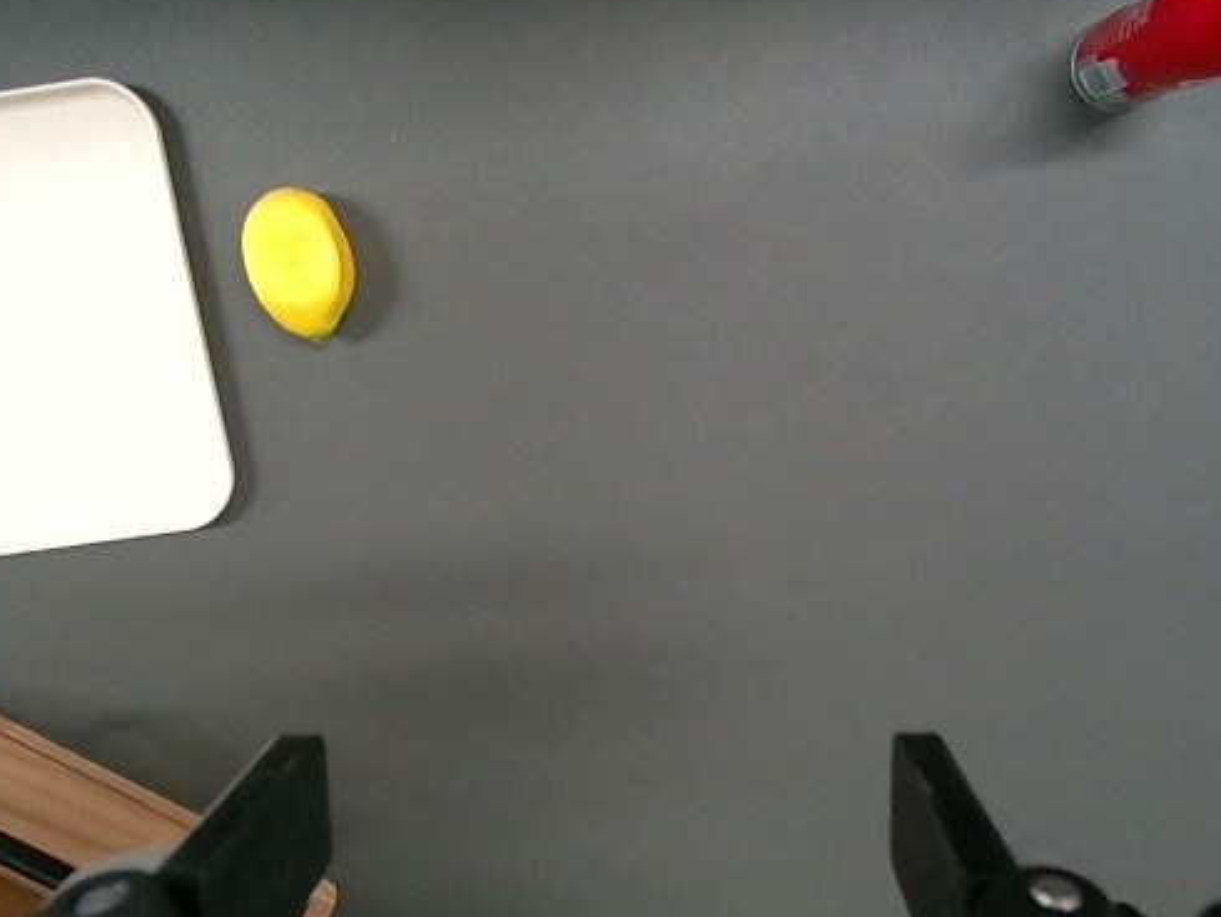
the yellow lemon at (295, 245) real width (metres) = 0.06
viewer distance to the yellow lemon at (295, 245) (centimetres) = 53
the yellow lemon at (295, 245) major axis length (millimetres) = 83
